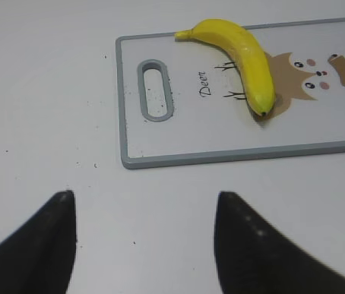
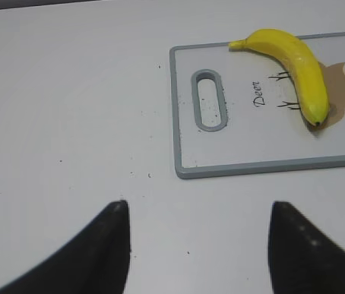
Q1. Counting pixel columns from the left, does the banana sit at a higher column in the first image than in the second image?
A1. No

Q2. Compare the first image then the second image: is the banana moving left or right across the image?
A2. Right

